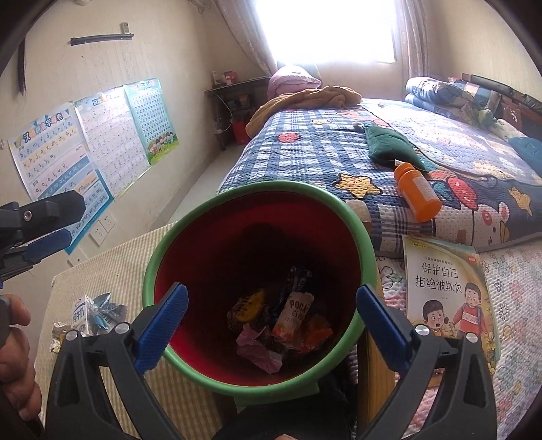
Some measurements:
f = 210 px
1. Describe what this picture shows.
A gripper is positioned over a round tub holding several small items, in a bedroom with a bed, wall charts and a window.
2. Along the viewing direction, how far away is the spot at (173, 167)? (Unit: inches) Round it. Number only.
55
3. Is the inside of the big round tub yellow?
No, the inside of the tub is dark red.
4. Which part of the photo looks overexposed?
The window
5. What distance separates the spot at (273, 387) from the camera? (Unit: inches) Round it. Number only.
5
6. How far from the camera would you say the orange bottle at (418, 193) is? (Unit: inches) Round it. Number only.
12
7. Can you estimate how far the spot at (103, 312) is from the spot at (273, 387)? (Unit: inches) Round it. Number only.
12
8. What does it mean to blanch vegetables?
Boil briefly, then cool in ice water
